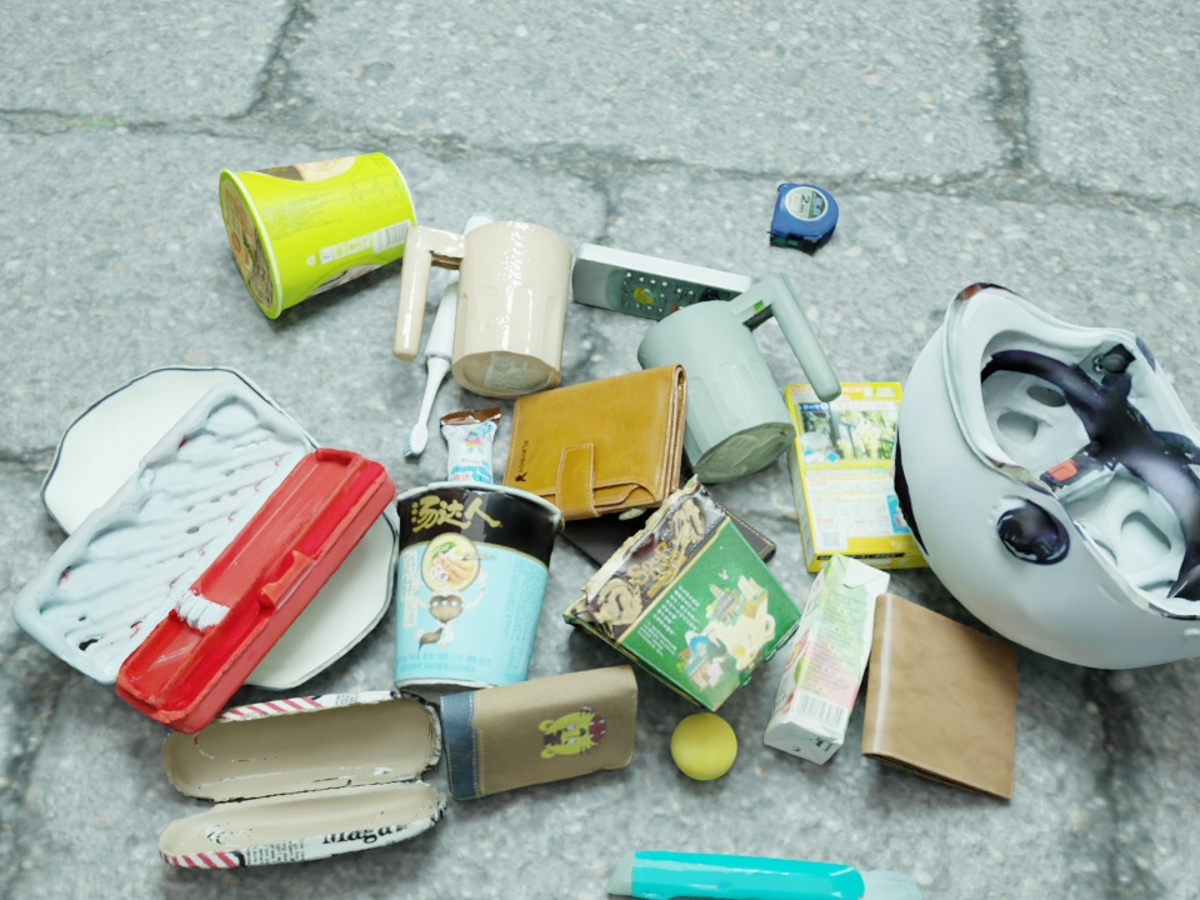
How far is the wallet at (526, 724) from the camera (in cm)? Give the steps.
Endpoints: (443, 750), (637, 713)
Physical span: about 11.7 cm
Span in the image = sqrt((637 - 443)^2 + (750 - 713)^2) = 197 px
Focal length: about 1150 px
Distance from the camera = focal length * physical span / span in the image = 1150 * 11.7 / 197 = 68.3 cm
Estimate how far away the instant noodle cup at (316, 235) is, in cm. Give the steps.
Endpoints: (230, 249), (409, 192)
Physical span: about 14.2 cm
Span in the image = sqrt((409 - 230)^2 + (249 - 192)^2) = 188 px
Distance from the camera = focal length * physical span / span in the image = 1150 * 14.2 / 188 = 86.9 cm
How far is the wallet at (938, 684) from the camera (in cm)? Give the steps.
Endpoints: (879, 596), (1010, 797)
Physical span: about 14.8 cm
Span in the image = sqrt((1010 - 879)^2 + (797 - 596)^2) = 240 px
Distance from the camera = focal length * physical span / span in the image = 1150 * 14.8 / 240 = 70.9 cm
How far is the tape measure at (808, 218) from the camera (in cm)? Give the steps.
Endpoints: (813, 185), (799, 250)
Physical span: about 5.4 cm
Span in the image = sqrt((813 - 799)^2 + (250 - 185)^2) = 66 px
Distance from the camera = focal length * physical span / span in the image = 1150 * 5.4 / 66 = 94.1 cm
